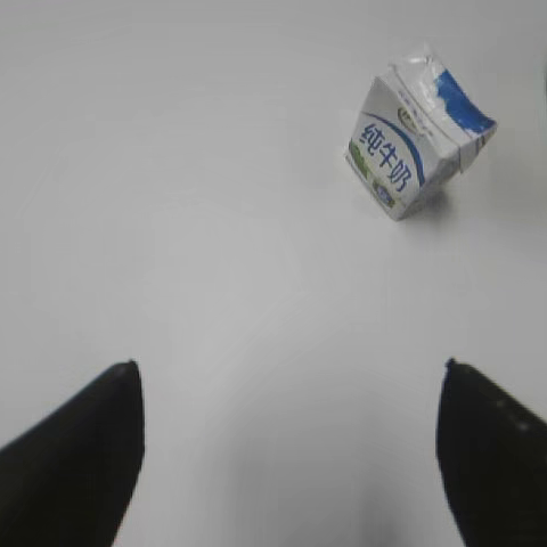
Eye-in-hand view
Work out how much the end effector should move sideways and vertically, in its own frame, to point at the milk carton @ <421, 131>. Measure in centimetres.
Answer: right: 7.3 centimetres, up: 2.9 centimetres
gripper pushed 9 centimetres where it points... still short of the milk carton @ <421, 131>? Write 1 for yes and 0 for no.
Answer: 1
